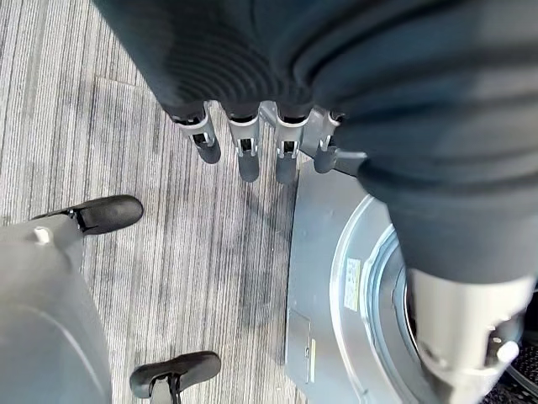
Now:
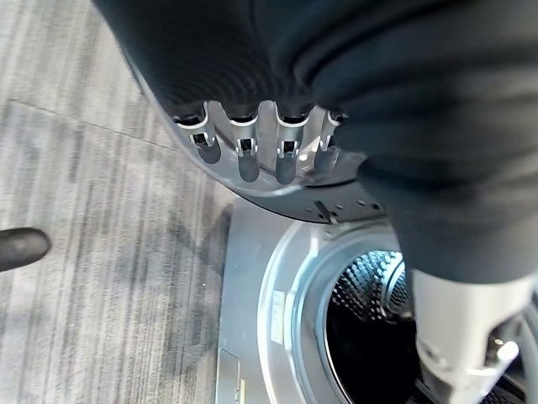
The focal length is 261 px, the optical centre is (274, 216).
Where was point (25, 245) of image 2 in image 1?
[124, 210]
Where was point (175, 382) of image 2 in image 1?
[249, 334]
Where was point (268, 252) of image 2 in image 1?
[340, 219]
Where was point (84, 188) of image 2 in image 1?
[166, 158]
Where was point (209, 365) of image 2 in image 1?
[279, 323]
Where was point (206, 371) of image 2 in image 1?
[276, 328]
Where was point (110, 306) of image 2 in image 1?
[194, 265]
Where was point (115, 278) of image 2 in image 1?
[197, 240]
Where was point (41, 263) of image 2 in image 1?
[137, 225]
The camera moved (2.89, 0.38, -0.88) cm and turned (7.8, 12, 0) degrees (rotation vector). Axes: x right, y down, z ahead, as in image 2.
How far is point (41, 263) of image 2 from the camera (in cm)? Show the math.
Same point in image 1: (137, 225)
Lens distortion: small
Corrected for the turn = (137, 225) rotated by (-7.8, -12, 0) degrees = (54, 265)
Shift in x = 54 − 41 = 13 px
Pixels from centre = 54 − 274 = -220 px
Depth = (focal length × move right − pixels from centre × move ahead) ÷ shift = (261 × 2.89 − (-220) × (-0.88)) ÷ 13 = (754.29 − 193.6) ÷ 13 = 560.69 ÷ 13 = 43.1 cm
